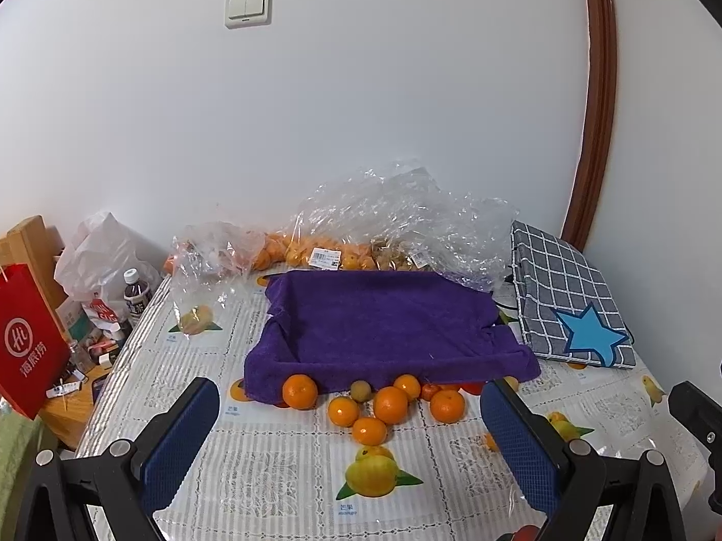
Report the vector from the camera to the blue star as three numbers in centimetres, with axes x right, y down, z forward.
(40.9, 7.0, 42.8)
